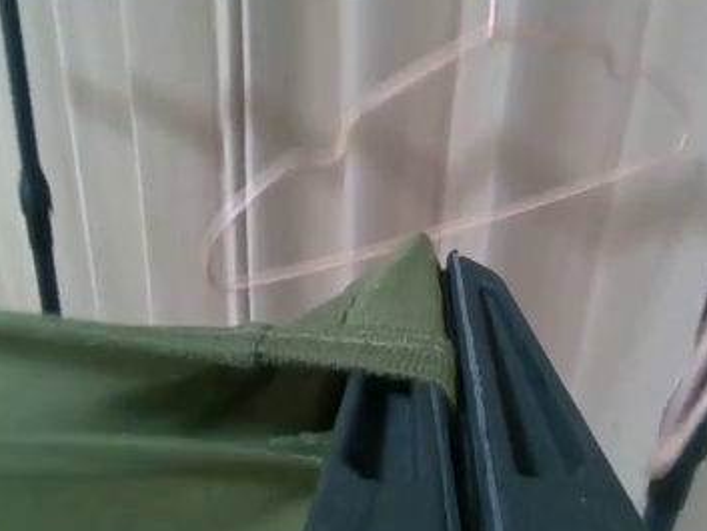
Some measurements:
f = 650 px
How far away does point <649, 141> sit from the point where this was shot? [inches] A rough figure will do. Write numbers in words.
twenty-four inches
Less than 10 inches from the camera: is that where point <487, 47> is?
no
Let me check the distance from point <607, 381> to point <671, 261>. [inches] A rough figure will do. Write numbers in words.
six inches
